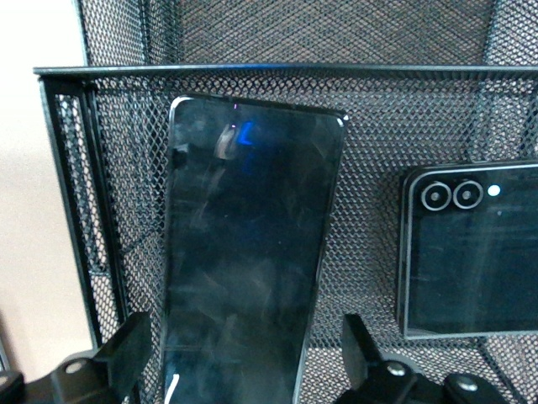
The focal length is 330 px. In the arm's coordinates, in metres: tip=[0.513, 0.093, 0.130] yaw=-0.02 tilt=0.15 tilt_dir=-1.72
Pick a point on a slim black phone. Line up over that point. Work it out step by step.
Slim black phone: at (467, 273)
Going straight down, the gripper lands at: (249, 321)
Error right in the picture ~ 0.100 m
Error up in the picture ~ 0.030 m
Picture right, in the arm's axes = (cos(yaw), sin(yaw)) = (cos(-0.02), sin(-0.02)) = (1.000, -0.020)
Picture up, in the arm's axes = (-sin(yaw), cos(yaw)) = (0.020, 1.000)
Move = error right * picture right + error up * picture up = 0.100 * (1.000, -0.020) + 0.030 * (0.020, 1.000) = (0.101, 0.028) m
Goal = tip + move = (0.513, 0.093) + (0.101, 0.028) = (0.614, 0.121) m
Length of the move = sqrt(0.101**2 + 0.028**2) = 0.105 m
Lined up before the move (within 0.02 m)? 0.105 >= 0.02, so no
